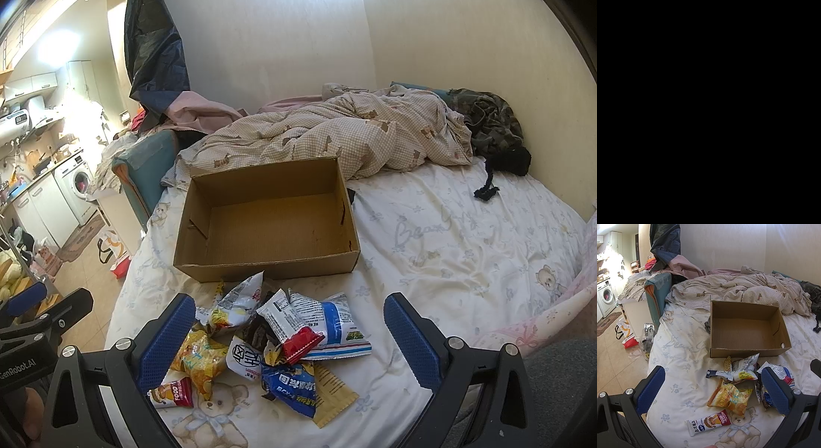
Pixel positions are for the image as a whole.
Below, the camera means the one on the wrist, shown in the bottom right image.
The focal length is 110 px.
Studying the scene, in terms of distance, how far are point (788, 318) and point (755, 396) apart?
58.4 cm

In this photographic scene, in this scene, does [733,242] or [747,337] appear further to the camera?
[733,242]

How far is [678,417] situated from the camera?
227 mm

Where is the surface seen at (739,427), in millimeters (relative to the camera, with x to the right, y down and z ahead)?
(72, 228, 203)

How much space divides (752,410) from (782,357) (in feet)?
0.846

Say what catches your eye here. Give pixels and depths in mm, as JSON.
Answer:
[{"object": "whole cake bar packet", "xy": [707, 422], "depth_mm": 216}]

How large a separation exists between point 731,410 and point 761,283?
0.856m

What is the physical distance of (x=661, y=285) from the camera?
608 mm

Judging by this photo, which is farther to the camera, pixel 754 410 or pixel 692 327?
pixel 692 327

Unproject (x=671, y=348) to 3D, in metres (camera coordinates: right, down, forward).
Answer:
(-0.145, 0.050, 0.426)

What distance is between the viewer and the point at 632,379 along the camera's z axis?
2.524ft

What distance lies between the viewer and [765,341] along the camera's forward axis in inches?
16.94

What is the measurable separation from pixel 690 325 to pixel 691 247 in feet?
4.934

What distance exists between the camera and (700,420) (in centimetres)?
22.2

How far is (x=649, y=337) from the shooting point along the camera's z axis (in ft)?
2.766

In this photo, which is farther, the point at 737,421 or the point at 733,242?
the point at 733,242

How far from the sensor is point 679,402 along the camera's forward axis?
26.4 cm

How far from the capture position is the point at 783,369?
27.4cm
